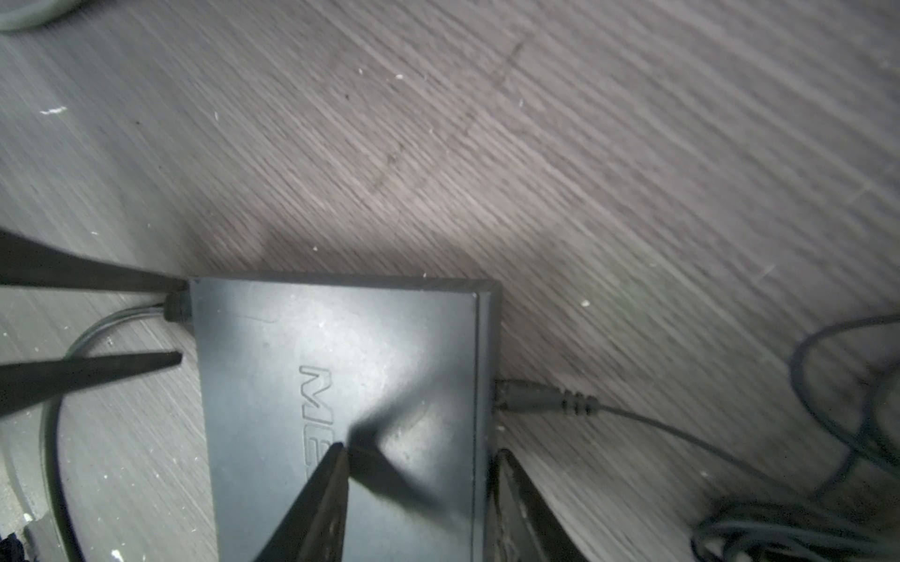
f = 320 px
Camera frame vertical offset sign from the tool axis for the grey barrel connector at [536, 402]: up
distance camera to the grey barrel connector at [536, 402] (inches): 4
